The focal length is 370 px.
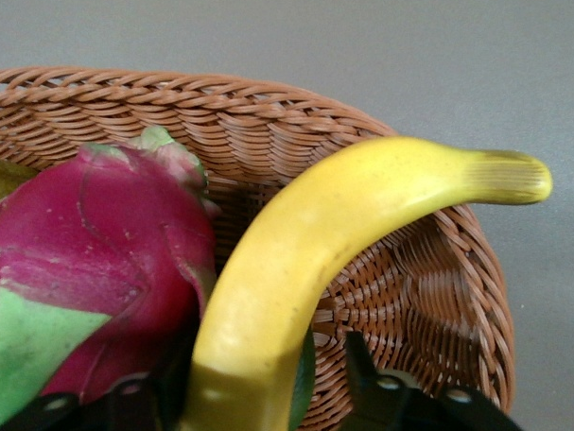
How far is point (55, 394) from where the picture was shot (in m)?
0.11

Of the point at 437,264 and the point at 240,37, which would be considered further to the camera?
the point at 240,37

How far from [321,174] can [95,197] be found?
88 mm

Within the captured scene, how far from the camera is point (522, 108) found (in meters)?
0.21

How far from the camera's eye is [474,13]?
0.21 m

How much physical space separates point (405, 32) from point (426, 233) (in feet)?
0.41

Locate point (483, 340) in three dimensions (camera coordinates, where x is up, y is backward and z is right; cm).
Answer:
(-5.3, -15.1, 8.3)

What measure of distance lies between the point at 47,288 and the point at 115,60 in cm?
16.9

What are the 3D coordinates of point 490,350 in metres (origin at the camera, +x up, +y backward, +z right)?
(-0.057, -0.151, 0.085)

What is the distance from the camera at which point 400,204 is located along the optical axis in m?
0.12

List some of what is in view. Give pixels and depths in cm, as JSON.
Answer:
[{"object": "banana", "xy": [311, 241], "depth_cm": 12.5}, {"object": "basket", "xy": [273, 118], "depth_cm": 16.2}, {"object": "dragon fruit", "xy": [94, 260], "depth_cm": 13.1}]

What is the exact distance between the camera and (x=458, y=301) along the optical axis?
160mm

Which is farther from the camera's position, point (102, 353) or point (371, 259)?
point (371, 259)

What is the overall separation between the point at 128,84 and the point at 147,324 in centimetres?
10.8

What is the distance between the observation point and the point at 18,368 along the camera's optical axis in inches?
4.40

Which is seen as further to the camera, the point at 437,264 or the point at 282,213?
the point at 437,264

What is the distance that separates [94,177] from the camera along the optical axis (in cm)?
14.8

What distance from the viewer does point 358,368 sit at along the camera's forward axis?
125 mm
